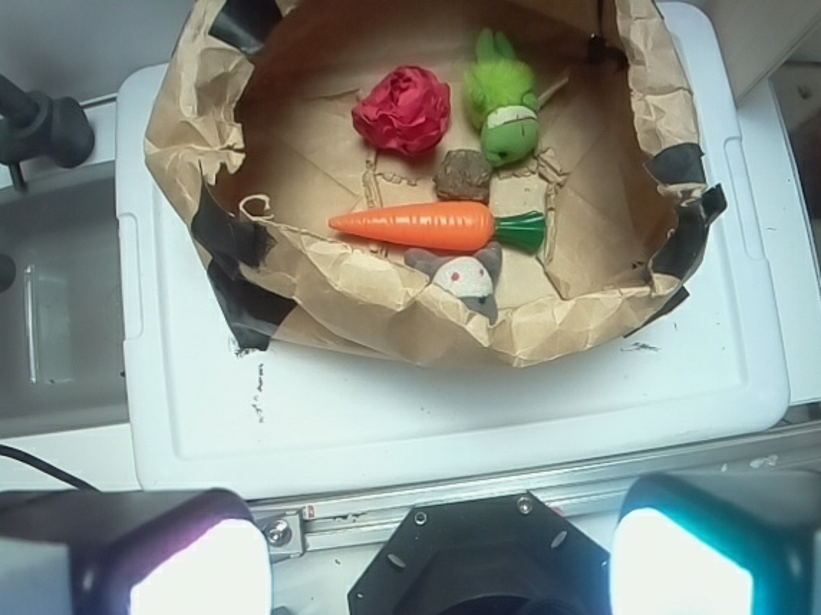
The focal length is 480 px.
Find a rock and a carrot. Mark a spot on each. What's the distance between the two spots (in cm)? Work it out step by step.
Rock: pixel (462, 177), depth ≈ 27.9 cm
Carrot: pixel (421, 224), depth ≈ 27.6 cm
Difference across the image ≈ 3.8 cm
Depth difference = 27.9 - 27.6 = 0.3 cm
Straight-line distance = √(difference across the image² + depth difference²) = √(3.8² + 0.3²) = 3.8 cm
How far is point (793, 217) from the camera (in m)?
0.30
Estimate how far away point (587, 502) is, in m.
0.28
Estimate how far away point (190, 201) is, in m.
0.20
